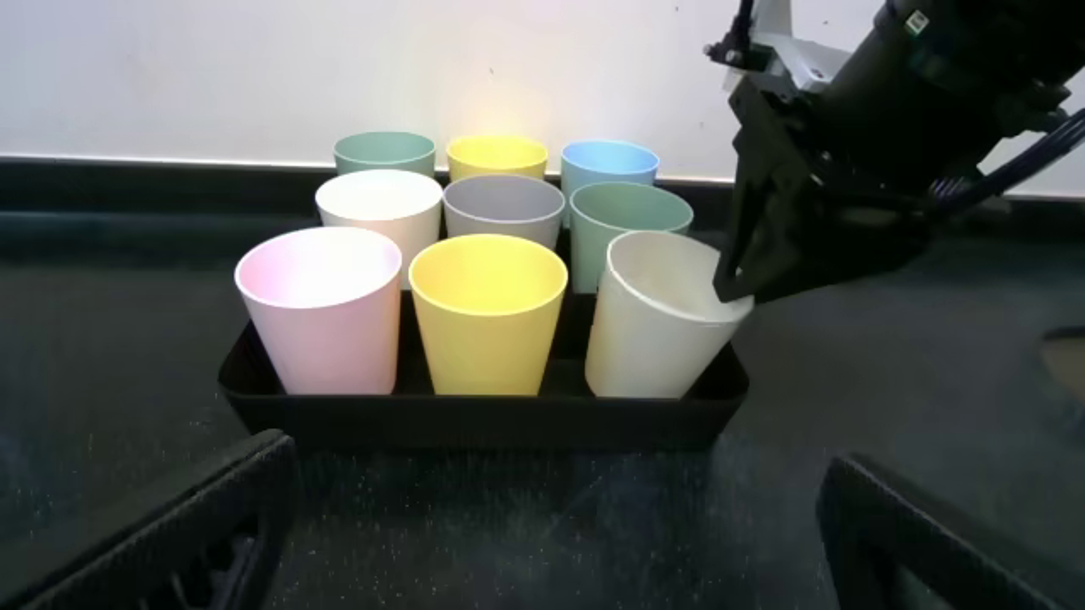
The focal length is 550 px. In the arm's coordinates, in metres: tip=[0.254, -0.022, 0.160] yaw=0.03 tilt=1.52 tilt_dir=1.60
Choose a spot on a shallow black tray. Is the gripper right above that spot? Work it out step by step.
Shallow black tray: at (563, 421)
Spot straight below the gripper: below the image
Error right in the image ≈ 0.014 m
Error up in the image ≈ 0.142 m
Image right, in the arm's axes = (cos(yaw), sin(yaw)) = (cos(0.03), sin(0.03)) = (1.000, 0.030)
Image up, in the arm's axes = (-sin(yaw), cos(yaw)) = (-0.030, 1.000)
Move = error right × image right + error up × image up = 0.014 × (1.000, 0.030) + 0.142 × (-0.030, 1.000) = (0.010, 0.142) m
Target = tip + move = (0.254, -0.022) + (0.010, 0.142) = (0.264, 0.120) m
Length of the move = √(0.010² + 0.142²) = 0.142 m
Lined up (within 0.02 m)? 0.142 ≥ 0.02, so no
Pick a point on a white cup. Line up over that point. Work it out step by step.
White cup: at (665, 327)
Spot straight below the gripper: below the image
Error right in the image ≈ 0.056 m
Error up in the image ≈ 0.149 m
Image right, in the arm's axes = (cos(yaw), sin(yaw)) = (cos(0.03), sin(0.03)) = (1.000, 0.030)
Image up, in the arm's axes = (-sin(yaw), cos(yaw)) = (-0.030, 1.000)
Move = error right × image right + error up × image up = 0.056 × (1.000, 0.030) + 0.149 × (-0.030, 1.000) = (0.052, 0.151) m
Target = tip + move = (0.254, -0.022) + (0.052, 0.151) = (0.306, 0.129) m
Length of the move = √(0.052² + 0.151²) = 0.160 m
Already lined up (within 0.02 m)? 0.160 ≥ 0.02, so no
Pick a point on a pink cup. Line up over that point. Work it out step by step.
Pink cup: at (317, 277)
Spot straight below the gripper: below the image
Error right in the image ≈ -0.120 m
Error up in the image ≈ 0.186 m
Image right, in the arm's axes = (cos(yaw), sin(yaw)) = (cos(0.03), sin(0.03)) = (1.000, 0.030)
Image up, in the arm's axes = (-sin(yaw), cos(yaw)) = (-0.030, 1.000)
Move = error right × image right + error up × image up = -0.120 × (1.000, 0.030) + 0.186 × (-0.030, 1.000) = (-0.126, 0.182) m
Target = tip + move = (0.254, -0.022) + (-0.126, 0.182) = (0.128, 0.160) m
Length of the move = √((-0.126)² + 0.182²) = 0.221 m
Already lined up (within 0.02 m)? 0.221 ≥ 0.02, so no
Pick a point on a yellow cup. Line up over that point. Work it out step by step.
Yellow cup: at (487, 278)
Spot straight below the gripper: below the image
Error right in the image ≈ -0.032 m
Error up in the image ≈ 0.195 m
Image right, in the arm's axes = (cos(yaw), sin(yaw)) = (cos(0.03), sin(0.03)) = (1.000, 0.030)
Image up, in the arm's axes = (-sin(yaw), cos(yaw)) = (-0.030, 1.000)
Move = error right × image right + error up × image up = -0.032 × (1.000, 0.030) + 0.195 × (-0.030, 1.000) = (-0.038, 0.194) m
Target = tip + move = (0.254, -0.022) + (-0.038, 0.194) = (0.216, 0.172) m
Length of the move = √((-0.038)² + 0.194²) = 0.198 m
Already lined up (within 0.02 m)? 0.198 ≥ 0.02, so no
